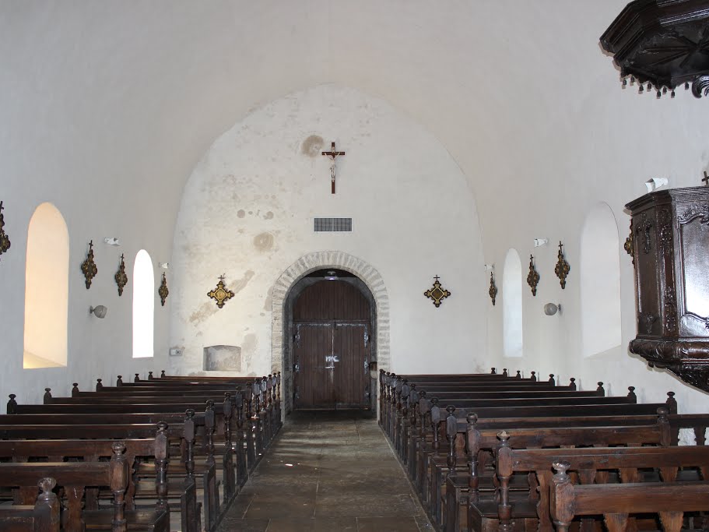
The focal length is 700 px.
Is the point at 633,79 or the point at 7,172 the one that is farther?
the point at 7,172

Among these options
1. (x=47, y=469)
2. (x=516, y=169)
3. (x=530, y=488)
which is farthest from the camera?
(x=516, y=169)

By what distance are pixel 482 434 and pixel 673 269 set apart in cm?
160

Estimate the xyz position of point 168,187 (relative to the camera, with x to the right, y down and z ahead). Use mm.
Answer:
(-3222, -1362, 12071)

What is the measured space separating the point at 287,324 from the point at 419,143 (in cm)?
444

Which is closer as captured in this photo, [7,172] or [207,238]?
[7,172]

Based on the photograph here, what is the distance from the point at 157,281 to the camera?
474 inches

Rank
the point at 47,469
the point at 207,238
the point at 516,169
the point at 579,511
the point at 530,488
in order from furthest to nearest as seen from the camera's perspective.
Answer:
the point at 207,238 → the point at 516,169 → the point at 530,488 → the point at 47,469 → the point at 579,511

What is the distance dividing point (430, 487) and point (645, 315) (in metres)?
2.67

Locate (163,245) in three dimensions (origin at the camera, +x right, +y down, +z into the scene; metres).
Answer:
(-3.37, -0.36, 12.28)

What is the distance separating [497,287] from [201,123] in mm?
5884

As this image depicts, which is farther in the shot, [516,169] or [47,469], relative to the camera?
[516,169]

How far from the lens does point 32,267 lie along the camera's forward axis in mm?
8474

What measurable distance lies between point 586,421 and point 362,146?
28.0ft

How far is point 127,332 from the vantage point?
34.6ft

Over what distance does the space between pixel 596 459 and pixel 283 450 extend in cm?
666

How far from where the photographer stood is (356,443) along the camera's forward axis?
10.2 metres

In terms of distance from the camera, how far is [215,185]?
42.4 feet

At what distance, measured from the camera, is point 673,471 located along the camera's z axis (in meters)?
3.85

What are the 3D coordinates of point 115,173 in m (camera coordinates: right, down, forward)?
(-3.37, -1.31, 9.84)

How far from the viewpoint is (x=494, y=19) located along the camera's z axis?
850 centimetres

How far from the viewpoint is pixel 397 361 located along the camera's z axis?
1273 cm

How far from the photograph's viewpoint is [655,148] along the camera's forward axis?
6.65 metres
